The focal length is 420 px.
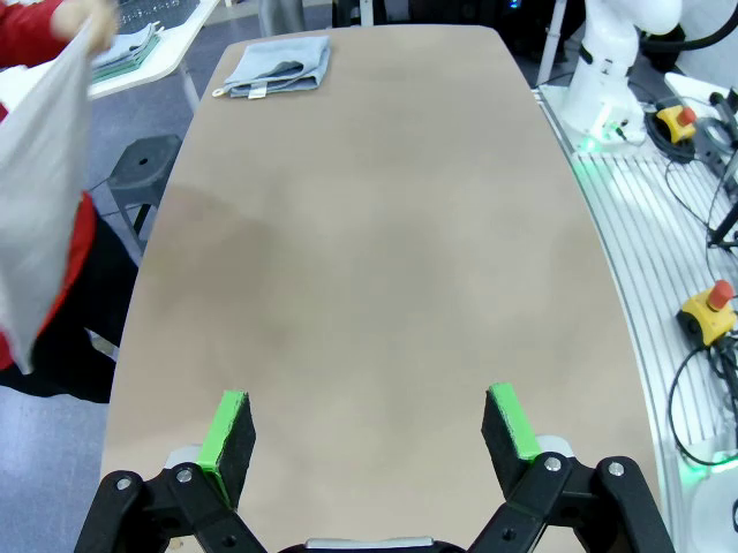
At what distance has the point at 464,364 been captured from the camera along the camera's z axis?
40.9 centimetres

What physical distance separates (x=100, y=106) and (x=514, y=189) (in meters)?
2.946

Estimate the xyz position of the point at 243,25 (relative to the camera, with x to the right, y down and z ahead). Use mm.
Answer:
(-958, -1983, 2687)

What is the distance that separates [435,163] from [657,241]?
18.11 inches

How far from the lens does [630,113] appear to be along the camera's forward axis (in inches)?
28.19

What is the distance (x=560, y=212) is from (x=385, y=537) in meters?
0.435

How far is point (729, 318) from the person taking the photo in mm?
479

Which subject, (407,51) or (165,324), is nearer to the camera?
(165,324)

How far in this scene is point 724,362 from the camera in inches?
19.15

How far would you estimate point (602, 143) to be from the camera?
0.748m

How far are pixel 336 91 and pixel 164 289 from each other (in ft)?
1.402

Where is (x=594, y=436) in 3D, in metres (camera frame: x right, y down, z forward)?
(0.227, 0.153, 0.360)

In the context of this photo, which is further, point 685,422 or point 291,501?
point 685,422

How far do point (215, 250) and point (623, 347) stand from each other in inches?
19.58

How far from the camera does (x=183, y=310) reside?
0.457m

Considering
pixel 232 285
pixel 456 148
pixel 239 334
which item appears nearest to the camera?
pixel 239 334

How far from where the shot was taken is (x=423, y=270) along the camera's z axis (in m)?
0.469

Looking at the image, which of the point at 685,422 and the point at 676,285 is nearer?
the point at 685,422

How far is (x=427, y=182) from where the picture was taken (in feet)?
1.760

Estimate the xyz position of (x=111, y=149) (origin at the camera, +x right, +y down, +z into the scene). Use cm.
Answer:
(-150.7, -79.1, 203.9)

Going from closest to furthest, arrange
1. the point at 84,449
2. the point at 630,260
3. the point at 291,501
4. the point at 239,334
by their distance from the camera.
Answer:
the point at 291,501
the point at 239,334
the point at 630,260
the point at 84,449

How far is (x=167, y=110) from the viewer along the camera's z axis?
217.0cm

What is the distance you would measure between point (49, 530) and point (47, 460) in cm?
28.3
